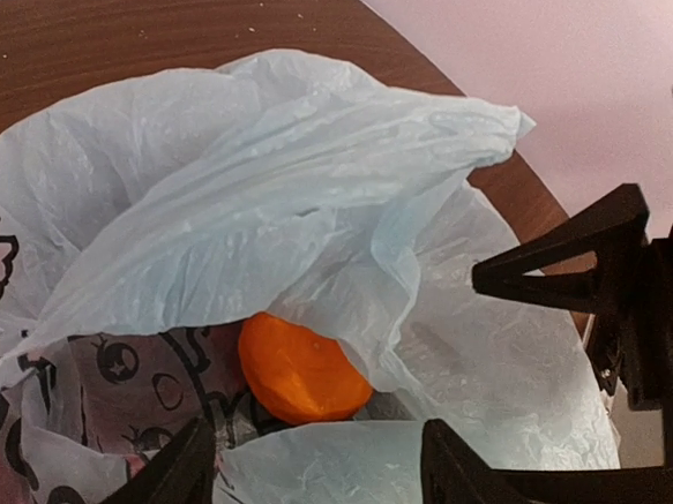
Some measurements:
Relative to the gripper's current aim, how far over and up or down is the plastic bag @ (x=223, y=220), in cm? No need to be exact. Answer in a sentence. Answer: For a straight-on approach to the plastic bag @ (x=223, y=220), shift the end effector 3 centimetres to the left and 4 centimetres up.
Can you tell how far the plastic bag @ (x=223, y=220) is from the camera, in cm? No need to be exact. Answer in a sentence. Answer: The plastic bag @ (x=223, y=220) appears at a camera distance of 13 centimetres.
